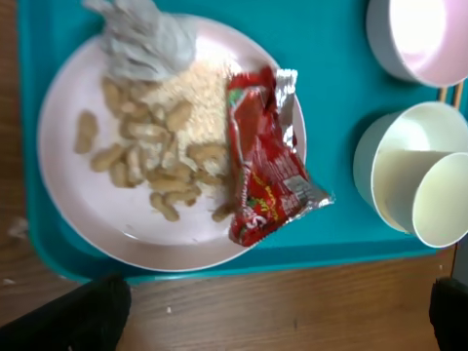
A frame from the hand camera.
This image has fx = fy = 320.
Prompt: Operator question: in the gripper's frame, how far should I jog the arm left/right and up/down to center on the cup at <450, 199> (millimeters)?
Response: Right: 142 millimeters, down: 61 millimeters

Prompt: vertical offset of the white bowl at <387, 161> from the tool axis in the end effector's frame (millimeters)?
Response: Down: 36 millimeters

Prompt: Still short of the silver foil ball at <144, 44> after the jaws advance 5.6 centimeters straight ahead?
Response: Yes

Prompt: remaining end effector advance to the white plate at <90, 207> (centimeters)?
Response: Approximately 12.1 centimeters

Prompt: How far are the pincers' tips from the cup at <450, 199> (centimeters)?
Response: Approximately 22.1 centimeters

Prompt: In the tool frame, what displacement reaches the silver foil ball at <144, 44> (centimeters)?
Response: Left: 8.0 centimeters, up: 6.0 centimeters, forward: 13.1 centimeters

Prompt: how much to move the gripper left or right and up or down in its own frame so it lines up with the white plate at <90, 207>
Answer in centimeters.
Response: Left: 13.6 centimeters, down: 4.7 centimeters

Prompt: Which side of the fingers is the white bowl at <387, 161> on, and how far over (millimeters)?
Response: Right: 92 millimeters

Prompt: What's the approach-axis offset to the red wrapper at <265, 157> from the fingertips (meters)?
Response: Approximately 0.149 meters

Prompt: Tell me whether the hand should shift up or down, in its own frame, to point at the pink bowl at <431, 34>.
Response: Up

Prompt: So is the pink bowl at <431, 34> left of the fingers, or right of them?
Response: Right

